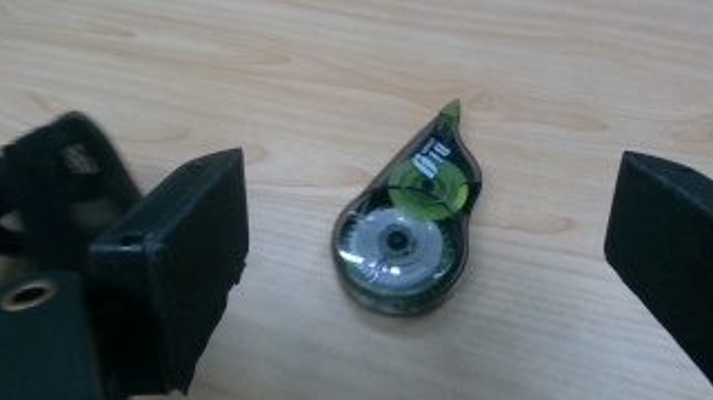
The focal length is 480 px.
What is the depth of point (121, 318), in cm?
6.5
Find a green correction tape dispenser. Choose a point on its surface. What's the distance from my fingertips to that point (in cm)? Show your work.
Where the fingertips would meet: at (417, 185), depth ≈ 11.2 cm
Green correction tape dispenser: at (400, 230), depth ≈ 17.6 cm
Ahead = object depth − fingertip depth = 17.6 − 11.2 = 6.4 cm
Right of the fingertips ≈ -0.1 cm
Down from the fingertips ≈ 2.0 cm
Straight-line distance = √(ahead² + right² + down²) = √(6.4² + (-0.1)² + 2.0²) = 6.7 cm
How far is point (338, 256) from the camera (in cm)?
17.4
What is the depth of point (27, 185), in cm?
13.8
